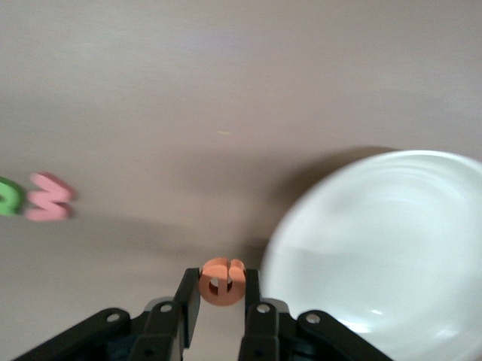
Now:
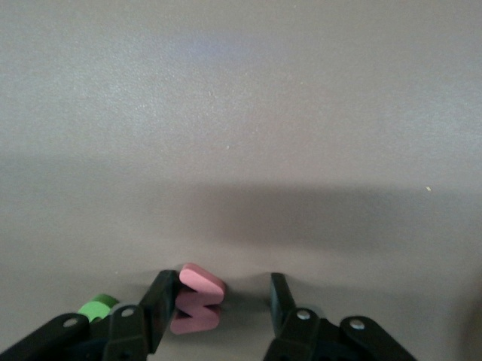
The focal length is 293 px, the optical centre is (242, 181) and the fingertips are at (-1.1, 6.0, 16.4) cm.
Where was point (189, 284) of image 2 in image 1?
[42, 186]
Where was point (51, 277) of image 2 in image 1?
out of view
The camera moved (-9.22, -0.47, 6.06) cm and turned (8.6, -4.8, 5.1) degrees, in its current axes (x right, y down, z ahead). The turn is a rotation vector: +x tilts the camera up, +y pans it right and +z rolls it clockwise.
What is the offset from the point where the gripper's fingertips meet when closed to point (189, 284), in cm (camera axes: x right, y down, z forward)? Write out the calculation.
In image 1: (42, 186)
Lens distortion: small
Without the rotation = (42, 186) rotated by (-8.6, 4.8, -5.1) degrees = (76, 245)
Parallax in x = 76 - 189 = -113 px
Pixels from centre = 76 - 242 = -166 px
Depth = (focal length · move right - pixels from centre · move ahead) / parallax = (293 · (-9.22) - (-166) · 6.06) / (-113) = (-2701.46 - (-1005.96)) / (-113) = -1695.5 / (-113) = 15.0 cm
Right of the camera = (x - centre x) · depth / focal length = (189 - 242) · 15.0 / 293 = -2.7 cm
Down from the camera = (y - centre y) · depth / focal length = (284 - 181) · 15.0 / 293 = 5.3 cm
Offset = (right, down, depth) - fingertips = (-2.7, 5.3, 15.0) - (-1.1, 6.0, 16.4) = (-1.6, -0.7, -1.4) cm
Between the fingers? yes
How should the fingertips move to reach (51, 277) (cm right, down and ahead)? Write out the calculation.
In image 1: out of view, so can't triangulate
Depth by eye ≈ 15.5 cm
Right of the camera ≈ -10.3 cm
Down from the camera ≈ 5.2 cm
Offset = (right, down, depth) - fingertips = (-10.3, 5.2, 15.5) - (-1.1, 6.0, 16.4) = (-9.2, -0.8, -0.9) cm
Between the fingers? no
